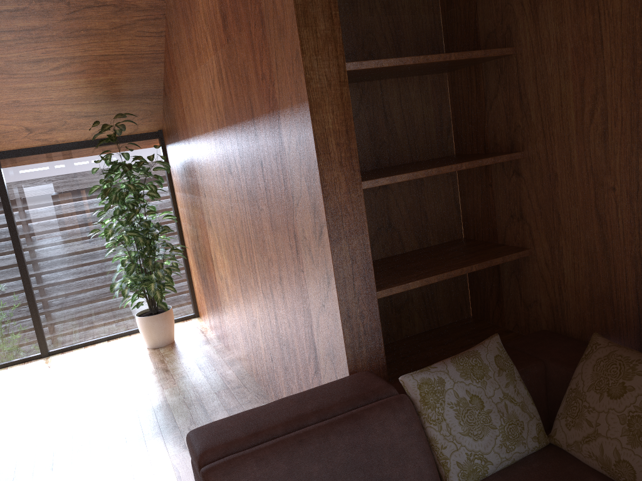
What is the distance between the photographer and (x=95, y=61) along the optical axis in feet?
11.5

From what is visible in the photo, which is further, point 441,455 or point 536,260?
point 536,260

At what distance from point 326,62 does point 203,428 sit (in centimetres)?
115

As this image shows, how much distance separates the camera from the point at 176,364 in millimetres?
3679

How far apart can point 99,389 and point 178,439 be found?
1.04m

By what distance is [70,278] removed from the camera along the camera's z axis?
14.0 ft

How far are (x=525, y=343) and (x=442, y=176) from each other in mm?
808

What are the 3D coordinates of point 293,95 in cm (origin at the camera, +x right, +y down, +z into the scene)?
(-12, -48, 181)

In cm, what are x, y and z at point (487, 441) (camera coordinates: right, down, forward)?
(45, 56, 157)

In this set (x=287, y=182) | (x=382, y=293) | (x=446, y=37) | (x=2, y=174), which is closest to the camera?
(x=382, y=293)

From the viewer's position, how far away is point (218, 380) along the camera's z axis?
332 centimetres

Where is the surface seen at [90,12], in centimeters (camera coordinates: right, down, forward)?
(-136, -131, 315)

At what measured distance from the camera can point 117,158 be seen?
4.30m

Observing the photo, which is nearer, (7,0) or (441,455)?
(441,455)

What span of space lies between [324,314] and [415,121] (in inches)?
37.2

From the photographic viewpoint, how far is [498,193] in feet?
7.42

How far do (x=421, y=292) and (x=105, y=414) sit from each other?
6.27 feet

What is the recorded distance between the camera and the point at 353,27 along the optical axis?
2196 millimetres

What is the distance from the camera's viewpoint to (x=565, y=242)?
200 cm

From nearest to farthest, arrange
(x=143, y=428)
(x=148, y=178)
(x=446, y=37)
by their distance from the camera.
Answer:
(x=446, y=37) < (x=143, y=428) < (x=148, y=178)

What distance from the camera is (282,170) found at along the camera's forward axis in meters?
2.06

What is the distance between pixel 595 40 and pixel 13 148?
12.5 feet

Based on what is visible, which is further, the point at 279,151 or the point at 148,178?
the point at 148,178
